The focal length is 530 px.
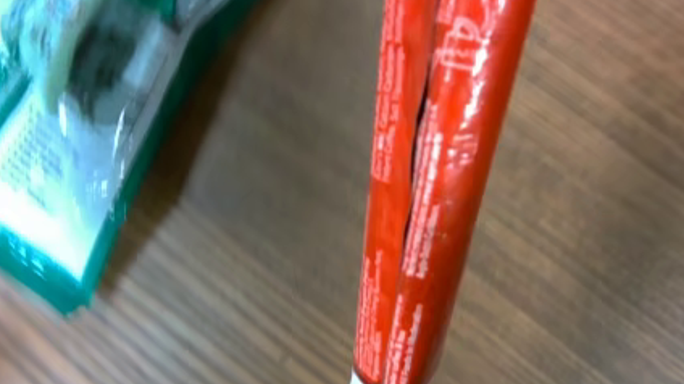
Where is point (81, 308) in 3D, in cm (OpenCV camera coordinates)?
(-11.2, 5.1, 23.3)

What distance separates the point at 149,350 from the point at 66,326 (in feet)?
0.135

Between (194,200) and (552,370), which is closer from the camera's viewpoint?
(552,370)

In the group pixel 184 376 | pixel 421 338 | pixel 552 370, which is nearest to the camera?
pixel 421 338

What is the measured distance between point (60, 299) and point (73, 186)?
4.7 centimetres

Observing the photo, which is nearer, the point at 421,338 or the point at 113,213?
the point at 421,338

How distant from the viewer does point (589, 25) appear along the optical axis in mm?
169

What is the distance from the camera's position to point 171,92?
198mm

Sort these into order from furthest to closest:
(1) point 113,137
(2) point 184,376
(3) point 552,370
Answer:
(2) point 184,376 → (1) point 113,137 → (3) point 552,370

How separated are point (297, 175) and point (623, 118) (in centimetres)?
11.6

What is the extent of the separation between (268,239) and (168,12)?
0.087 metres

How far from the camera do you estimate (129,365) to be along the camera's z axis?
0.227m

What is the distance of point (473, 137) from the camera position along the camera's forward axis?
6.6 centimetres

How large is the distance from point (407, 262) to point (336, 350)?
138 millimetres

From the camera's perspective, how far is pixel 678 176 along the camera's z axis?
0.163 m

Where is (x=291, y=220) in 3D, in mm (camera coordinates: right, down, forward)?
(-19, 11, 203)

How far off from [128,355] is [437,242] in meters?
0.199

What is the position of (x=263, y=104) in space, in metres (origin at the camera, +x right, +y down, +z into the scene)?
(-0.029, -0.033, 0.203)

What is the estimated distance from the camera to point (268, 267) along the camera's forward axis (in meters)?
0.206

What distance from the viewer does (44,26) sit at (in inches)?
7.12

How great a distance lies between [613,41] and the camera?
167 mm

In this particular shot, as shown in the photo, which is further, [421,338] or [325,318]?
[325,318]

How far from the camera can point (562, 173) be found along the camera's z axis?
17.3 cm
